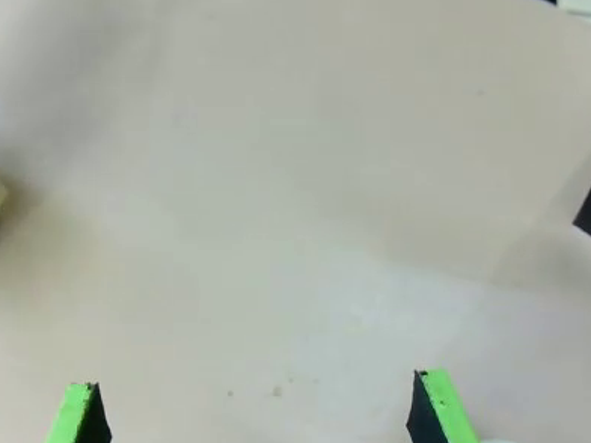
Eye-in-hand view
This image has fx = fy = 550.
> Camera-to-point (131,163) range?
Estimated at 14.4 inches.
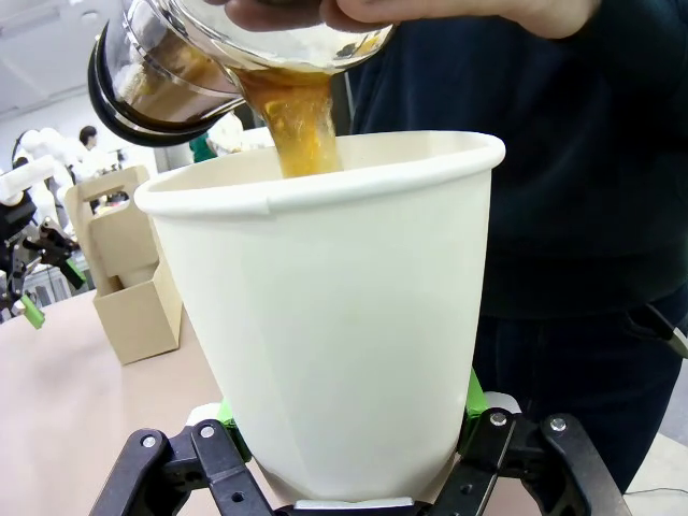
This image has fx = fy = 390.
> Camera-to-point (60,493) range?
Estimated at 8.9 inches.
